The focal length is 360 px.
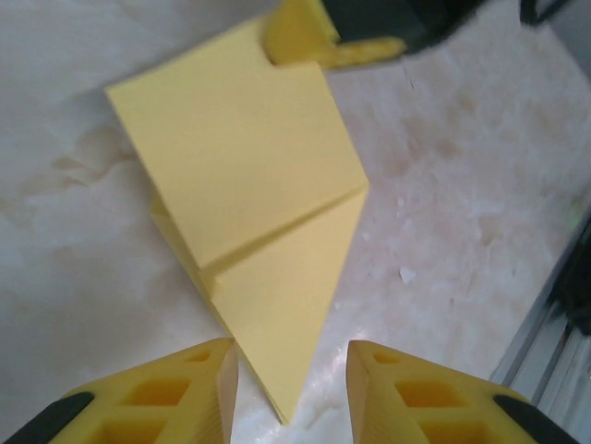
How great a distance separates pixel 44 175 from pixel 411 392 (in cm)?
19.7

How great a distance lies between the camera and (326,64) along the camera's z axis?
179 millimetres

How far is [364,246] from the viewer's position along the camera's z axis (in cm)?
25.5

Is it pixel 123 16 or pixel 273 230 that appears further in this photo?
pixel 123 16

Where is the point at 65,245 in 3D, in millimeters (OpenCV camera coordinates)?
(-112, 10, 180)

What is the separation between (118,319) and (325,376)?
121 mm

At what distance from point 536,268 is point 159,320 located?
1.063ft

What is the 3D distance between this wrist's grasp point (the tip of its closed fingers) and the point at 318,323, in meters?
0.100

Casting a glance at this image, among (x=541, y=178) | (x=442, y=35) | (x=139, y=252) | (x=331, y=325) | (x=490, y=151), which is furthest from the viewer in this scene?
(x=541, y=178)

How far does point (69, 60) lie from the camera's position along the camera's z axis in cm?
20.8

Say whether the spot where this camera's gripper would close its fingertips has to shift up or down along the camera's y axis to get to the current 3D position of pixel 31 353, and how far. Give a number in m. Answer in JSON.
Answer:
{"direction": "down", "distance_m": 0.024}

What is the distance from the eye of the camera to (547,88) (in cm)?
43.5

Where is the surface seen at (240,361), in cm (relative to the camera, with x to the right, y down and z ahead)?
(-2.7, 7.4, 19.8)

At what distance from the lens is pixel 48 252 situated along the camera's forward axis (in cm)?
17.6

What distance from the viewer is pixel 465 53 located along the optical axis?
1.257ft

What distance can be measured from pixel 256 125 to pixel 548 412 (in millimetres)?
315

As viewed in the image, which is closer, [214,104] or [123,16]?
[214,104]

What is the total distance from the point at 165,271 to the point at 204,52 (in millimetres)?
114

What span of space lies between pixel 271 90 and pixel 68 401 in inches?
6.01

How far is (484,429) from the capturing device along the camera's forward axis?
0.189 feet

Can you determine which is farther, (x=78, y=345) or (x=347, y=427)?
(x=347, y=427)

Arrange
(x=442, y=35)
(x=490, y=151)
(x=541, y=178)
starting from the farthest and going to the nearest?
(x=541, y=178) > (x=490, y=151) > (x=442, y=35)

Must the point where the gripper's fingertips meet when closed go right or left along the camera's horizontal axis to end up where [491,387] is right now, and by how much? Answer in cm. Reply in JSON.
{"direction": "right", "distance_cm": 3.7}

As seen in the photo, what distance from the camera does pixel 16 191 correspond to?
0.584 ft

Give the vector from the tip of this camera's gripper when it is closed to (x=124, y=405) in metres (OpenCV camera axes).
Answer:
(-0.029, -0.003, -0.032)

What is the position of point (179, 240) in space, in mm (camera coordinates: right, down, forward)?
(-59, 8, 196)

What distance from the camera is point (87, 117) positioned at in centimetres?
20.3
